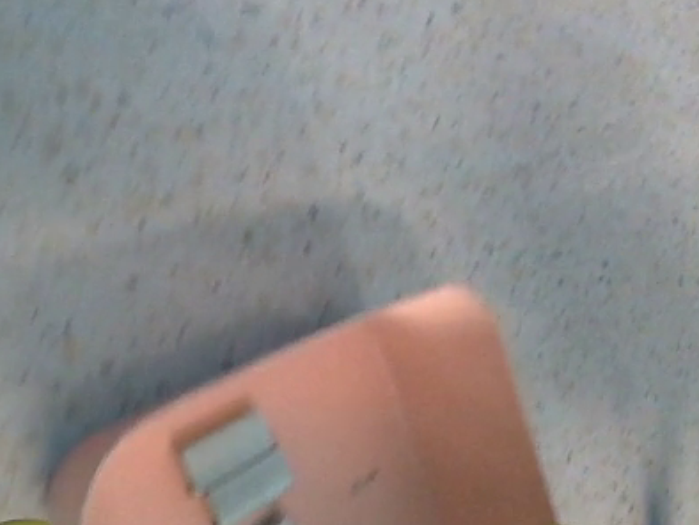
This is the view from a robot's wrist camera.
Measured in 3D, the distance from the tray at (423, 417) to the spot at (495, 513) is 3.9 centimetres.
Measured in 3D, the distance from the spot at (62, 297) to the spot at (162, 437) is 4.4 centimetres.
Measured in 3D, the distance from the spot at (268, 444) to the spot at (357, 368) is 4.1 centimetres.
Measured in 3D, the distance from the spot at (126, 121) to the spot at (103, 522) is 10.5 centimetres.
The depth at the tray at (423, 417) is 23.0 centimetres.
The depth at the spot at (495, 513) is 22.6 centimetres.
The distance between the lens and the spot at (126, 121) is 18.5 centimetres.
